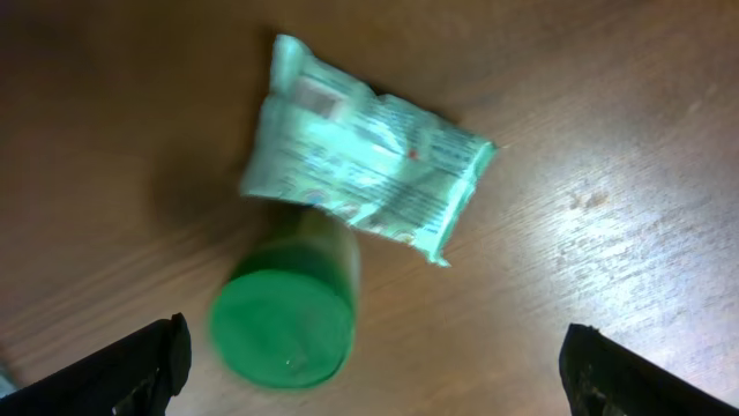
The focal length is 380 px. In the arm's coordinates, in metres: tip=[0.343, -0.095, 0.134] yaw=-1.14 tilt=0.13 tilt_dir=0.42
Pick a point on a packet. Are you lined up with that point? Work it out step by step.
Packet: pixel (360, 156)
Spot straight below the gripper: (367, 211)
Error right in the image ≈ -0.004 m
Error up in the image ≈ 0.028 m
Image right, in the arm's axes = (cos(yaw), sin(yaw)) = (cos(-1.14), sin(-1.14)) = (0.418, -0.909)
Image up, in the arm's axes = (-sin(yaw), cos(yaw)) = (0.909, 0.418)
Move = error right × image right + error up × image up = -0.004 × (0.418, -0.909) + 0.028 × (0.909, 0.418) = (0.024, 0.015) m
Goal = tip + move = (0.343, -0.095) + (0.024, 0.015) = (0.367, -0.080) m
Distance to move = √(0.024² + 0.015²) = 0.028 m
Lined up (within 0.02 m)? 0.028 ≥ 0.02, so no
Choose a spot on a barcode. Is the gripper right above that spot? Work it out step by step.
Barcode: pixel (316, 98)
Spot straight below the gripper: (367, 211)
Error right in the image ≈ -0.026 m
Error up in the image ≈ 0.057 m
Image right, in the arm's axes = (cos(yaw), sin(yaw)) = (cos(-1.14), sin(-1.14)) = (0.418, -0.909)
Image up, in the arm's axes = (-sin(yaw), cos(yaw)) = (0.909, 0.418)
Move = error right × image right + error up × image up = -0.026 × (0.418, -0.909) + 0.057 × (0.909, 0.418) = (0.041, 0.047) m
Goal = tip + move = (0.343, -0.095) + (0.041, 0.047) = (0.384, -0.048) m
Distance to move = √(0.041² + 0.047²) = 0.062 m
Lined up (within 0.02 m)? 0.062 ≥ 0.02, so no
